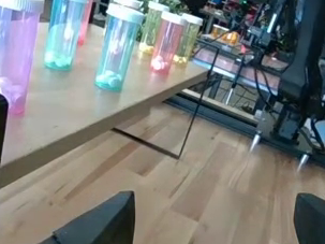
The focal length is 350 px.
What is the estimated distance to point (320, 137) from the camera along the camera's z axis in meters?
0.704

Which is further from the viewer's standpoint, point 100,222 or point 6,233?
point 6,233

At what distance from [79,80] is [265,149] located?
50.5 centimetres

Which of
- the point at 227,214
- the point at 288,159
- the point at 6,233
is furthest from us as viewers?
the point at 288,159

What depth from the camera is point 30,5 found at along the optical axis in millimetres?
175

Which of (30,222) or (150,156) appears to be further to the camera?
(150,156)

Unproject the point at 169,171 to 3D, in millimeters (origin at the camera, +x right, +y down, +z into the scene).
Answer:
(10, 71, 494)

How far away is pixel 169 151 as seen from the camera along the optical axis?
1.823 ft

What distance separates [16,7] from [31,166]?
0.240 feet

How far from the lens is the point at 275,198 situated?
1.668 ft

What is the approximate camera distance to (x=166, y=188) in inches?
17.63

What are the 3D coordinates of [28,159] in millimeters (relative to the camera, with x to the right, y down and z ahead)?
(-60, 17, 161)

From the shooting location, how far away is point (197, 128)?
0.687 m

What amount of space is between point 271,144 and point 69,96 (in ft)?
1.843

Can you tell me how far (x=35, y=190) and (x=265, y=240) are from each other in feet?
0.878

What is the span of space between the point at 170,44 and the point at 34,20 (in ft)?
0.685

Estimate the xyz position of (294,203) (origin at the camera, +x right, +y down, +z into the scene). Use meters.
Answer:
(0.202, 0.125, 0.509)

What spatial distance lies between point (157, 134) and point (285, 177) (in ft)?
0.784

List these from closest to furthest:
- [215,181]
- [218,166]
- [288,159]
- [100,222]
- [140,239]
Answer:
[100,222] < [140,239] < [215,181] < [218,166] < [288,159]

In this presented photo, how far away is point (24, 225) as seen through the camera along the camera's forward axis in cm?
31.9

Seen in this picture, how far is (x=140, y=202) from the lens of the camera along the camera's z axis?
0.403 metres

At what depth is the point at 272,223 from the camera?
17.30 inches

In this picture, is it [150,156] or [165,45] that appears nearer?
[165,45]
